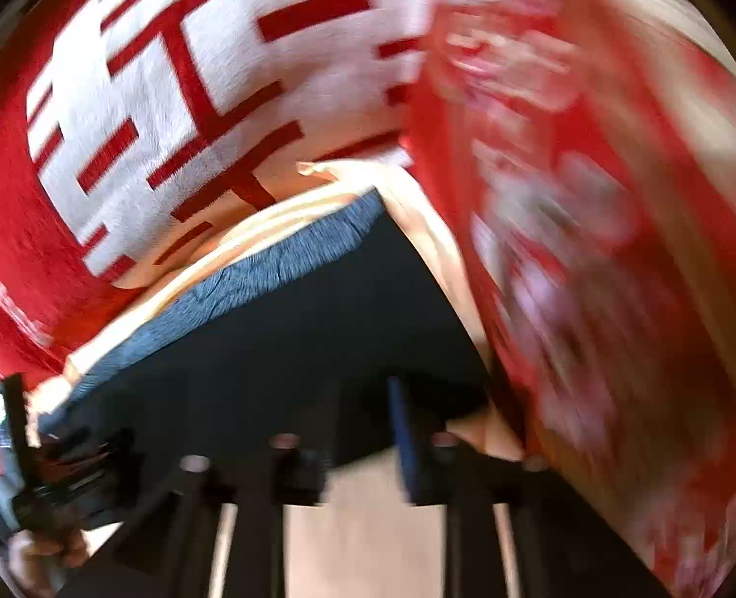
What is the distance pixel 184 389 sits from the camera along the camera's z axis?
0.17 metres

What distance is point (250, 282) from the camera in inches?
7.36

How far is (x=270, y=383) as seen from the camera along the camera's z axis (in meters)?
0.16

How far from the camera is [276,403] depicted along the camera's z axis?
0.15m

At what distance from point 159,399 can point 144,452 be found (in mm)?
48

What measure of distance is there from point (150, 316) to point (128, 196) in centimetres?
10.6

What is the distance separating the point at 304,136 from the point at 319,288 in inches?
4.55

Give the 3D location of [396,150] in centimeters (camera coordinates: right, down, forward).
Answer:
(2.4, -12.5, 23.0)

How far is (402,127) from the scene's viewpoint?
0.698ft

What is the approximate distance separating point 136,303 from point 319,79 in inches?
9.98

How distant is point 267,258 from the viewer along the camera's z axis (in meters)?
0.19

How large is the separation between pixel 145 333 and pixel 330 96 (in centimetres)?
23.4

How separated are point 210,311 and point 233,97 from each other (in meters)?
0.15

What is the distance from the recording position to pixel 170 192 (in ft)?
0.58

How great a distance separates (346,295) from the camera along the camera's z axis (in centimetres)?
16.7

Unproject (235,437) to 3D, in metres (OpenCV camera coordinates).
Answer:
(-0.078, 0.081, 0.151)

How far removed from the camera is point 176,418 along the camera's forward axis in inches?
6.52

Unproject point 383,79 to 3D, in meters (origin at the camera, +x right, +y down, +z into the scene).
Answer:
(0.011, -0.157, 0.172)
